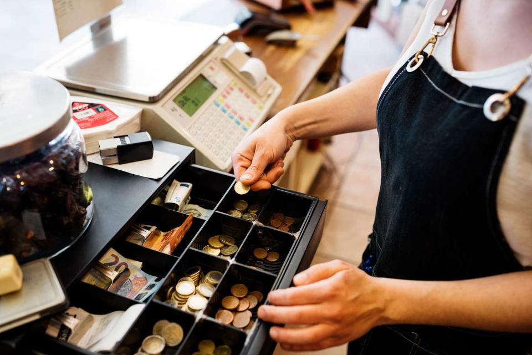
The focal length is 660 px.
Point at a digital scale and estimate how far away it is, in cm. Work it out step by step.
Position in the image: (172, 81)
Opposite edges: (69, 47), (267, 112)
Size in pixels = √((267 − 69)² + (112 − 47)²) = 208 px
Real size ≈ 37.0 cm
Depth = focal length × real size / size in pixels = 660 × 37.0 / 208 = 117.4 cm
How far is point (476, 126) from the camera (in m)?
0.824
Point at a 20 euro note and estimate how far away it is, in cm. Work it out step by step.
Position in the image: (123, 277)
Opposite edges: (92, 267), (157, 289)
Size in pixels = √((157 − 92)² + (289 − 267)²) = 69 px
Real size ≈ 9.3 cm
Depth = focal length × real size / size in pixels = 660 × 9.3 / 69 = 89.0 cm
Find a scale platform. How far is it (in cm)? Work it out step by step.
Position in the image: (133, 57)
Opposite edges: (36, 70), (221, 35)
Size in pixels = √((221 − 36)² + (70 − 35)²) = 188 px
Real size ≈ 33.5 cm
Depth = focal length × real size / size in pixels = 660 × 33.5 / 188 = 117.6 cm
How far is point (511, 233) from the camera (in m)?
0.837
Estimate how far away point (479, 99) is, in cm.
82.9
